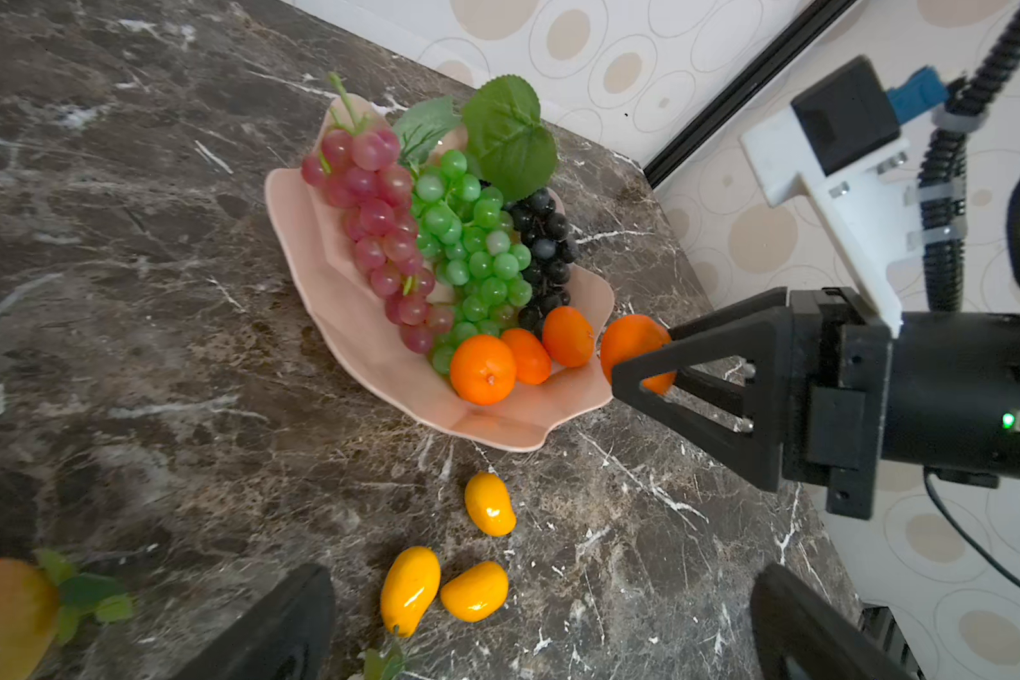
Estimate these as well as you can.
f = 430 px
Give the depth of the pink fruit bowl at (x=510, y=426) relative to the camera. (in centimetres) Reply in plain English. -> Measured from the camera, the pink fruit bowl at (x=510, y=426) is 26.1 cm away.
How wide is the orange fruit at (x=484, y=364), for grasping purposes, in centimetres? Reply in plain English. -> The breadth of the orange fruit at (x=484, y=364) is about 4.2 cm.
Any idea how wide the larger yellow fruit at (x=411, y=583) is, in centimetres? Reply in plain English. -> The larger yellow fruit at (x=411, y=583) has a width of 2.6 cm.
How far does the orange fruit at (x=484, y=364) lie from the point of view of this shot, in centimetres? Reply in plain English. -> Measured from the camera, the orange fruit at (x=484, y=364) is 26.9 cm away.
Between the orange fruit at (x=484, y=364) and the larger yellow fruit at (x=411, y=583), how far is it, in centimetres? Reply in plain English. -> A straight line from the larger yellow fruit at (x=411, y=583) to the orange fruit at (x=484, y=364) would be 11.7 cm long.
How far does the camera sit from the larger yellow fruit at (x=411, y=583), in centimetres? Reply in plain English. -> The larger yellow fruit at (x=411, y=583) is at a depth of 21.8 cm.
